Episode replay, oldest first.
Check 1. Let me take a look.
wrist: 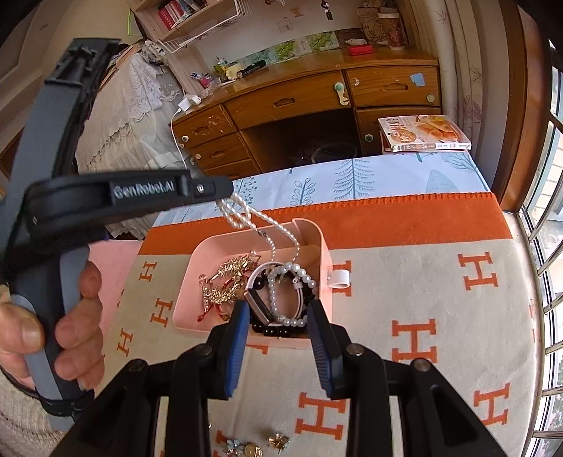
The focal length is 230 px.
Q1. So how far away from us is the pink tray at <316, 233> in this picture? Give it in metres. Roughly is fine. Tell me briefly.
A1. Approximately 0.24 m.

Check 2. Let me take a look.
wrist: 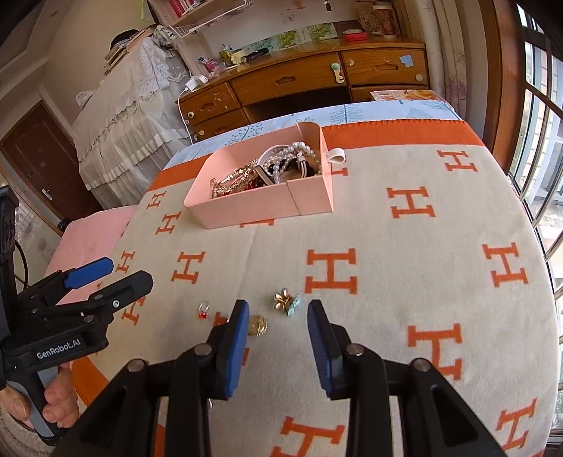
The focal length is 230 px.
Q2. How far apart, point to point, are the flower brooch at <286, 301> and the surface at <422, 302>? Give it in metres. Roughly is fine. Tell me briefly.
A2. Roughly 0.11 m in a straight line.

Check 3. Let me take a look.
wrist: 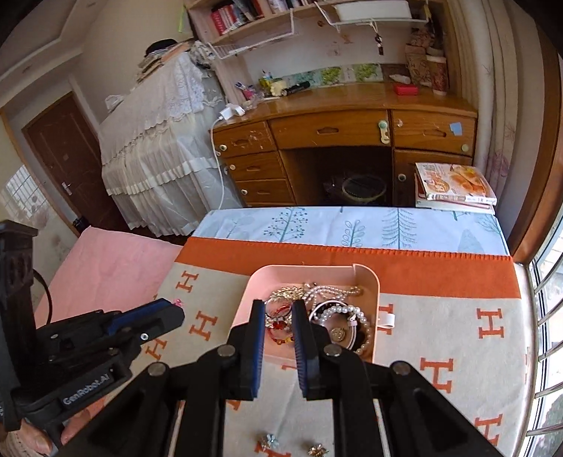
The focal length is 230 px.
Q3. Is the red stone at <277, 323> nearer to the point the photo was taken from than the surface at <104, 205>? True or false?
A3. True

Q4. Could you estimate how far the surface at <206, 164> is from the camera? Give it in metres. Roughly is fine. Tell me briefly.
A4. 1.19 m.

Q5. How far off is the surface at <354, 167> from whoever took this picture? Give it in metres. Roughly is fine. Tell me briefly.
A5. Approximately 1.21 m.

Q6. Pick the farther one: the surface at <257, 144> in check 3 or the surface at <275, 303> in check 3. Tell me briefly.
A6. Looks like the surface at <257, 144> in check 3.

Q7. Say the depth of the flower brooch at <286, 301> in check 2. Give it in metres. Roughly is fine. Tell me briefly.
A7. I'd say 0.18 m.

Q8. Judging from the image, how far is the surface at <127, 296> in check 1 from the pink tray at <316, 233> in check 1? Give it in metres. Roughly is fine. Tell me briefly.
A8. It's about 0.39 m.

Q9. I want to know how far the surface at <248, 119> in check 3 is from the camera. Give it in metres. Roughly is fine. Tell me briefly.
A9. Somewhere near 0.93 m.

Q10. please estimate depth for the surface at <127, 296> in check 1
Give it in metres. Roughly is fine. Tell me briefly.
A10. Around 0.37 m.

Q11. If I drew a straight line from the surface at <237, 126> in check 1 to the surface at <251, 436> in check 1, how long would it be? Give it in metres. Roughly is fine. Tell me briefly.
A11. Close to 1.02 m.

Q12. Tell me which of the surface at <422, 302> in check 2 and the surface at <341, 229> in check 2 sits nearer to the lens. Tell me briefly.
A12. Pretty sure it's the surface at <422, 302> in check 2.

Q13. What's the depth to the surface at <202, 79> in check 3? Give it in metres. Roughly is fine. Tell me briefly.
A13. About 1.02 m.

